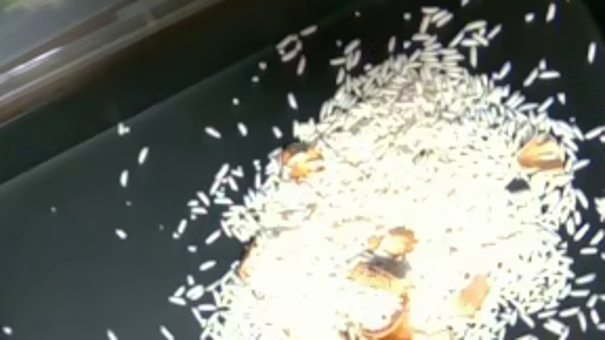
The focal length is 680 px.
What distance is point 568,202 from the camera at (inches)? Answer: about 9.8in
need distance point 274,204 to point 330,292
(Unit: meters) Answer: about 0.037m
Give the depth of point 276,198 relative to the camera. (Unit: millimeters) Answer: about 246mm
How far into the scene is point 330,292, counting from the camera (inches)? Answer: about 9.6in
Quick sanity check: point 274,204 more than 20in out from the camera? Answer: no
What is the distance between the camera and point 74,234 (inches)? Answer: about 9.7in
